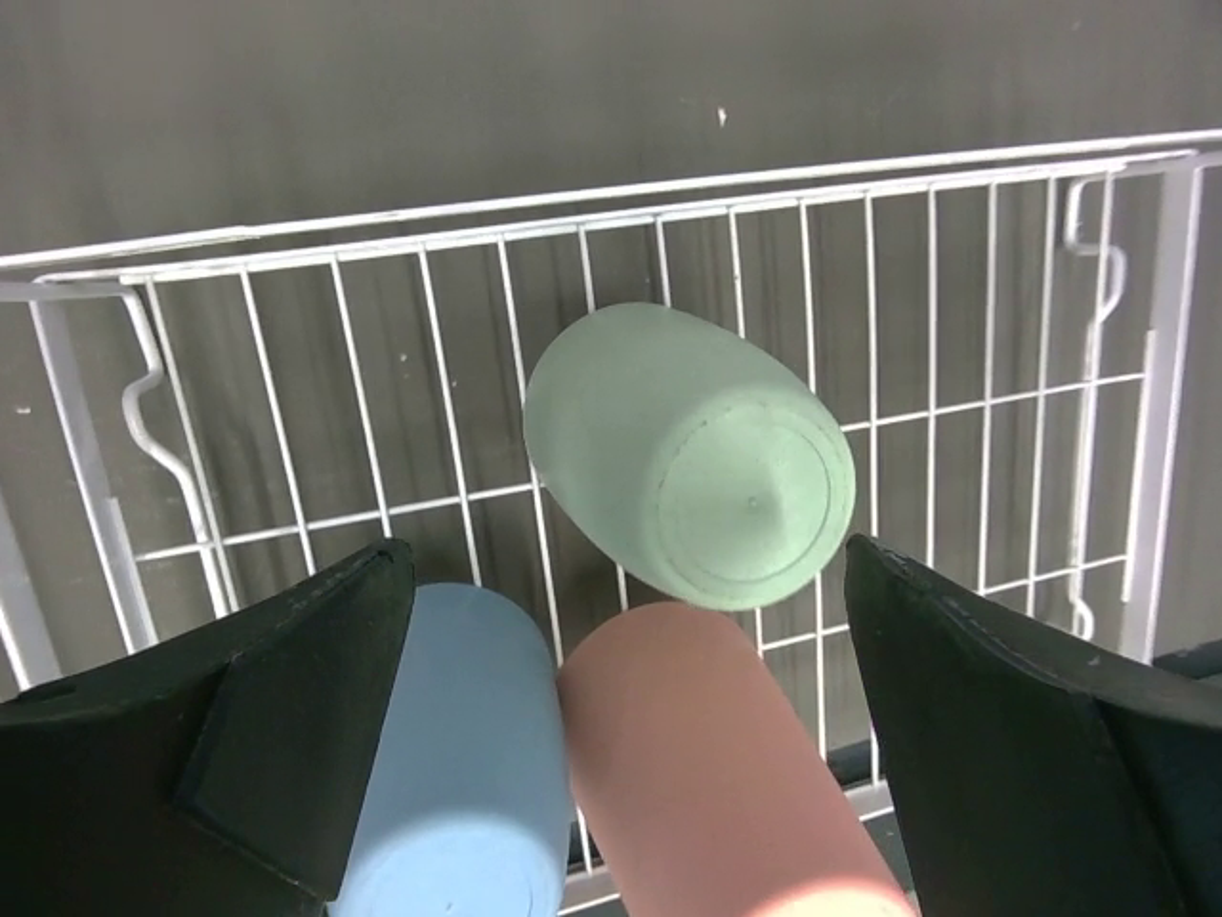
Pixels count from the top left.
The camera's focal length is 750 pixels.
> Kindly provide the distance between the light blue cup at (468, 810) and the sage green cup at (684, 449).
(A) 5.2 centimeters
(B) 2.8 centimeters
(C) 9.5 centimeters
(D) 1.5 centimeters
(C)
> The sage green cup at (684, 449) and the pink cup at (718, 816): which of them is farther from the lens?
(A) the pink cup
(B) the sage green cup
(A)
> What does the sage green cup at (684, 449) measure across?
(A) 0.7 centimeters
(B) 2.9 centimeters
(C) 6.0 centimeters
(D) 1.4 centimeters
(C)
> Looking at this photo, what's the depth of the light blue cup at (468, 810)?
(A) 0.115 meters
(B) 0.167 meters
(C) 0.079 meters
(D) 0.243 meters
(B)
